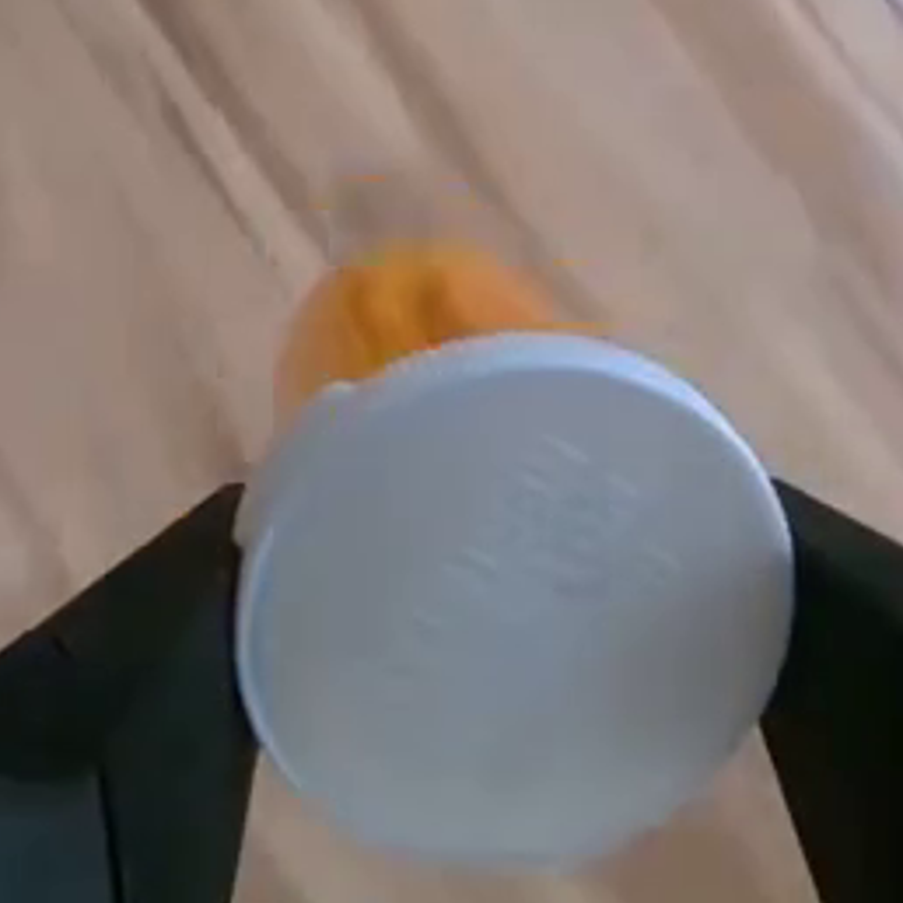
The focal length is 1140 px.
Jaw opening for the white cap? 1.7 in
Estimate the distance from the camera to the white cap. Close to 3.4 in.
